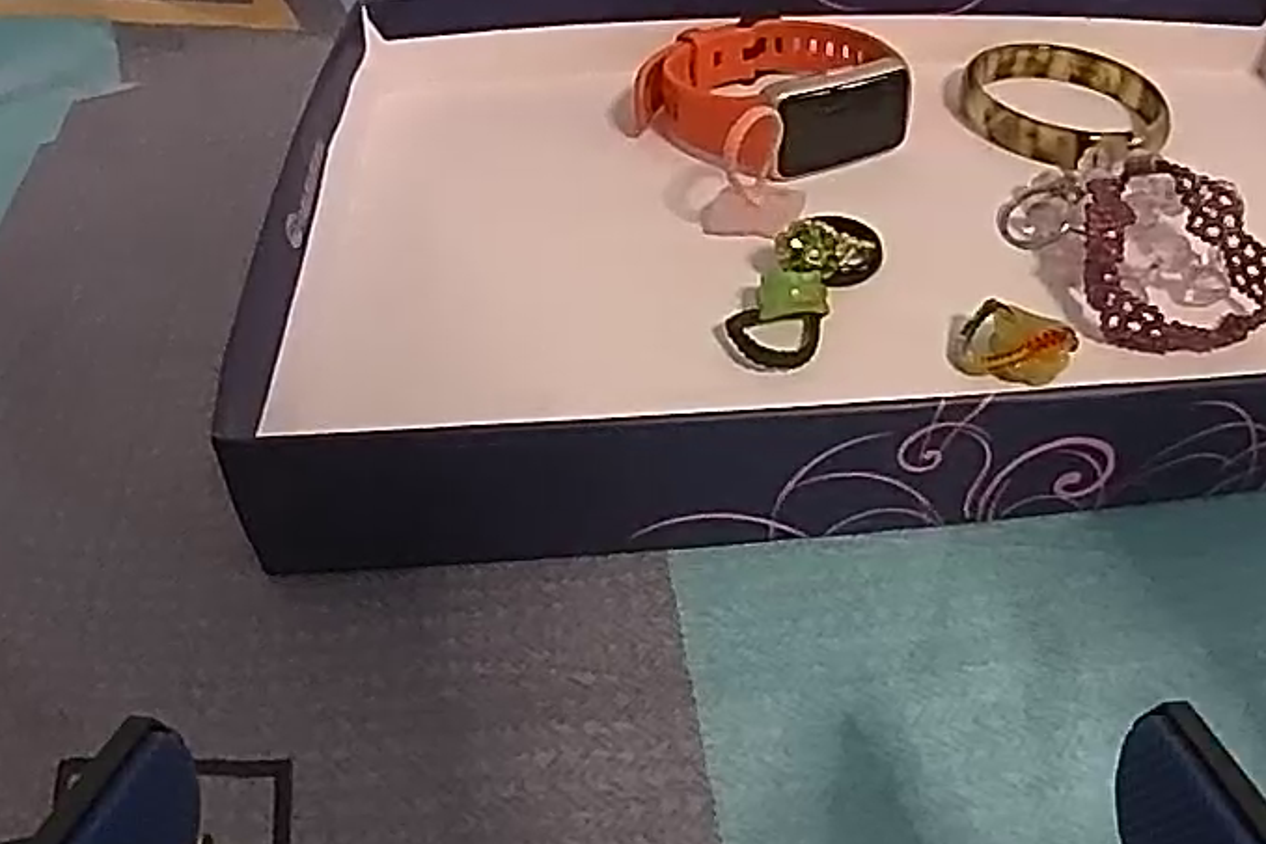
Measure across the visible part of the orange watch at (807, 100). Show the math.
Physical size ≈ 7.0 cm
Endpoints: (635, 85), (906, 110)
Size in pixels = sqrt((906 - 635)^2 + (110 - 85)^2) = 272 px
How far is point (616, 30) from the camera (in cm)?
31.7
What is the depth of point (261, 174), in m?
0.294
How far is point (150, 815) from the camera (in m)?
0.093
